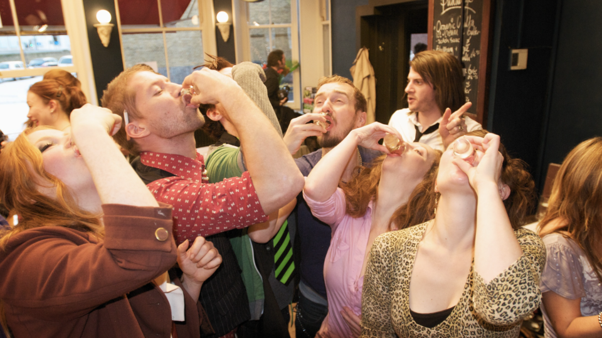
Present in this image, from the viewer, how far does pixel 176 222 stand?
112 cm

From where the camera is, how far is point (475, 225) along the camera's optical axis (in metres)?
1.17

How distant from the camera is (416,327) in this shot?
116 cm

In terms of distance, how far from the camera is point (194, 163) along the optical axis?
4.50 feet

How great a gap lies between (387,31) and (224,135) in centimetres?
311

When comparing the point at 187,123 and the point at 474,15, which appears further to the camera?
the point at 474,15

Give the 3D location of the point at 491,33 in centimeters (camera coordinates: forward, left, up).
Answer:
(307, -151, 107)

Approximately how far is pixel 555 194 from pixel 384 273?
2.47 feet

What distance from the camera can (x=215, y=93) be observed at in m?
1.07

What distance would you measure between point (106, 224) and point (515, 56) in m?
3.26

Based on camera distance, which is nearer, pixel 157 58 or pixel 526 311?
pixel 526 311

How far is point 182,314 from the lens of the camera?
3.86 ft

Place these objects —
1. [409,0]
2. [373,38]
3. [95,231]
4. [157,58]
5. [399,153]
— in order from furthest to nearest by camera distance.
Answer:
[157,58] > [373,38] > [409,0] > [399,153] > [95,231]

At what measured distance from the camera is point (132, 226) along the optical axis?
819 millimetres

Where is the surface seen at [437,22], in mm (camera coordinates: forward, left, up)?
(3580, -1261, 1357)

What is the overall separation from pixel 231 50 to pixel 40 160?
5544mm

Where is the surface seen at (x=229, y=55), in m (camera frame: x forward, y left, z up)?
(6.21, 1.15, 1.82)

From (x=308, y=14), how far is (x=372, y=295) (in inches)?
226

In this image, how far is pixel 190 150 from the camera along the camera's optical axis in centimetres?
142

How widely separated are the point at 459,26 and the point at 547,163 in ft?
4.64

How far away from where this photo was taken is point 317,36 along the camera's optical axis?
6.32 meters

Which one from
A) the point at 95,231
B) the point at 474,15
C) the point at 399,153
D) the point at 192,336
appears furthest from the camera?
the point at 474,15

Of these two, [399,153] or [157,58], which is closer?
[399,153]
